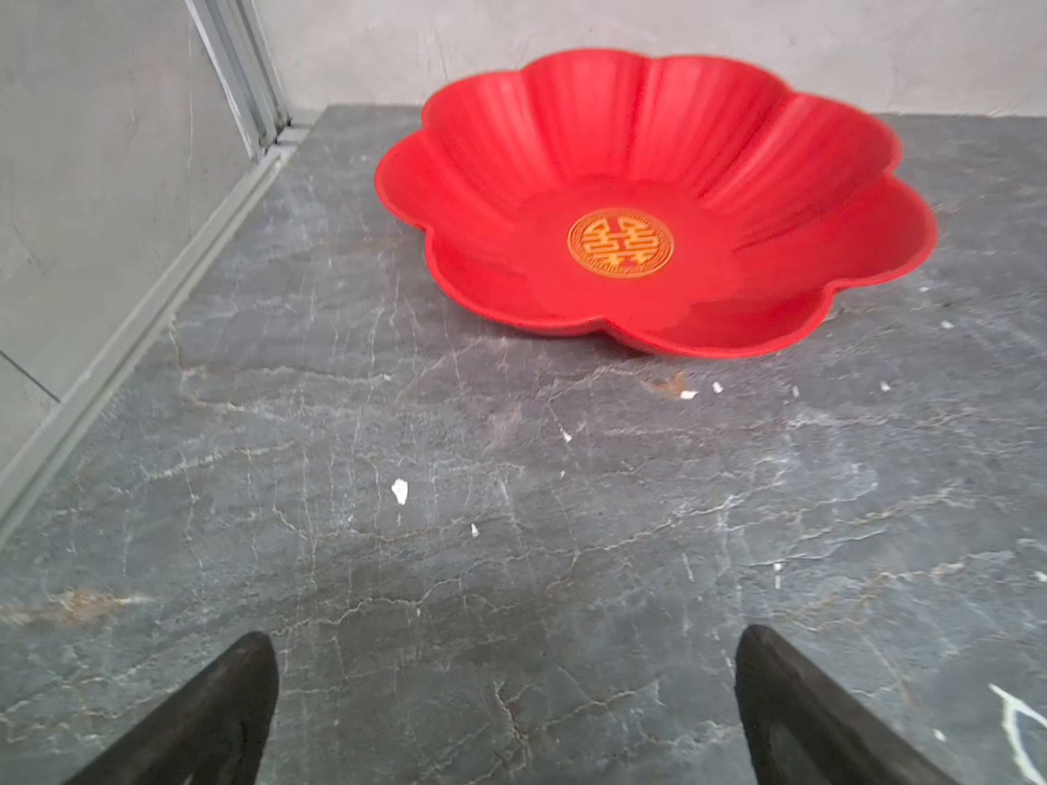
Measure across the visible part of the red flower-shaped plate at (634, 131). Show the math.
True size ≈ 24.2 cm
Opposite edges: (375, 173), (937, 230)
Apparent size = sqrt((937 - 375)^2 + (230 - 173)^2) = 565 px
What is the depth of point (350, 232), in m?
0.291
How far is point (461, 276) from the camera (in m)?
0.207
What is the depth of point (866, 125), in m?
0.240
